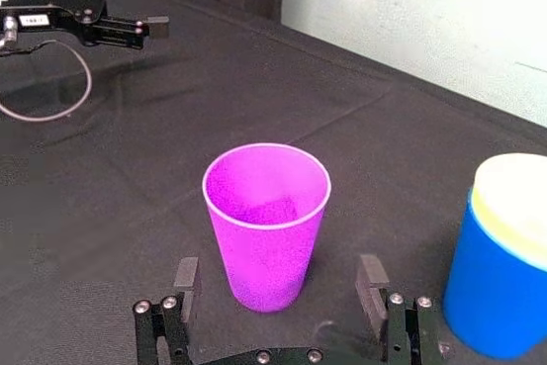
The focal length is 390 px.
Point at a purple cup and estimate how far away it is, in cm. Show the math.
Pixel: (266, 190)
Edges: (254, 143), (297, 294)
Size in the image = √((297 − 254)² + (294 − 143)²) = 157 px
Real size ≈ 9.1 cm
Depth = focal length × real size ÷ size in the image = 390 × 9.1 ÷ 157 = 22.6 cm
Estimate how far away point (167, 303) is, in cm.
15.1
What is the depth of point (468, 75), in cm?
67.2
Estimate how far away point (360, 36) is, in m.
0.832
